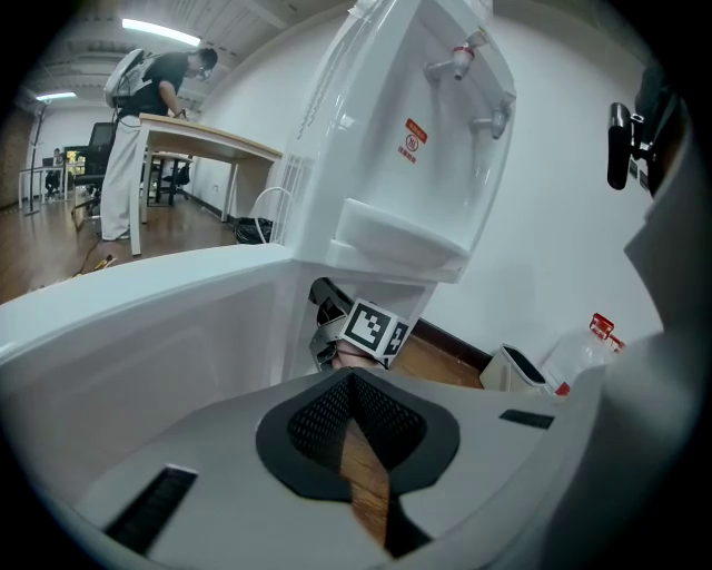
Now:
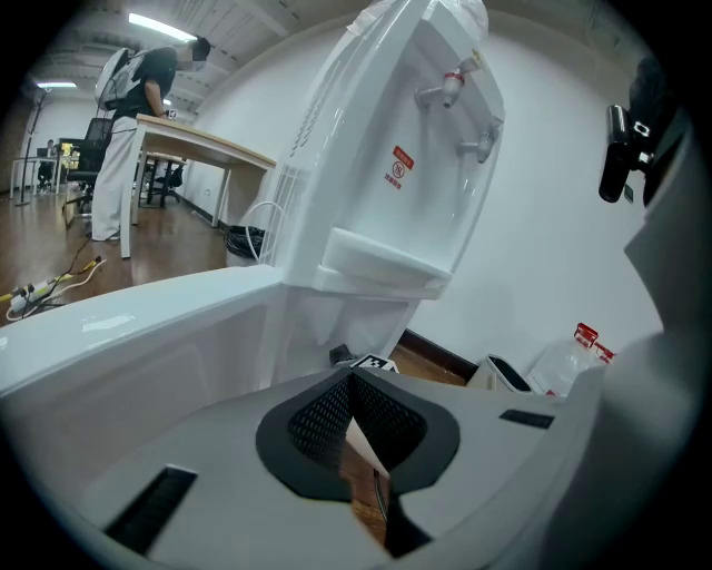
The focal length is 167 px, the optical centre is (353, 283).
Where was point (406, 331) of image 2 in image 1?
[420, 320]
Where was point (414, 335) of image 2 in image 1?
[428, 325]
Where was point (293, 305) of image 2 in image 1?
[304, 286]
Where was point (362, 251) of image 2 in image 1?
[378, 222]
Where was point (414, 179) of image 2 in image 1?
[428, 153]
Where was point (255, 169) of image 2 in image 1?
[262, 162]
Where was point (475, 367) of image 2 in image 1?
[489, 358]
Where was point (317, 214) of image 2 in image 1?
[329, 183]
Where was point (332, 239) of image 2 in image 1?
[346, 210]
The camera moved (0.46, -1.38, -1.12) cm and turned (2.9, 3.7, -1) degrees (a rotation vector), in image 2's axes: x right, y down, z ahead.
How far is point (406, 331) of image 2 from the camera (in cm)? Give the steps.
In image 1: (420, 320)
Lens distortion: small
Without the rotation = (420, 320) rotated by (-2.9, -3.7, 1) degrees = (408, 329)
Parallax in x = 408 − 406 = 2 px, too small to triangulate
Depth by eye ≈ 81.9 cm
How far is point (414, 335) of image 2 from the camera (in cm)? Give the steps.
In image 1: (428, 325)
Lens distortion: small
Without the rotation = (428, 325) rotated by (-2.9, -3.7, 1) degrees = (416, 334)
Parallax in x = 416 − 414 = 2 px, too small to triangulate
Depth by eye ≈ 80.6 cm
